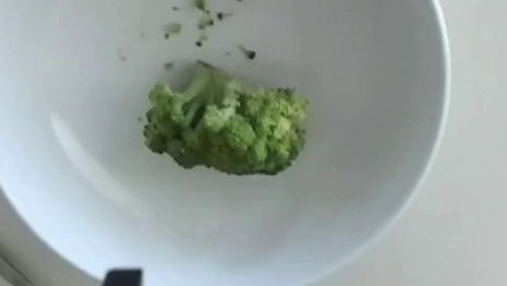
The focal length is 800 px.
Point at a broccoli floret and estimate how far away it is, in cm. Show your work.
Position in the image: (227, 123)
Opposite edges: (148, 108), (304, 130)
Span in pixels = sqrt((304 - 148)^2 + (130 - 108)^2) = 158 px
True span ≈ 6.8 cm
Depth = focal length * true span / span in pixels = 800 * 6.8 / 158 = 34.4 cm
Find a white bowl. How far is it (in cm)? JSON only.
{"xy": [231, 238], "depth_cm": 35.9}
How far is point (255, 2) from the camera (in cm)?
33.7
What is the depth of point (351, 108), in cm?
34.3
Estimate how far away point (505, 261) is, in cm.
39.1
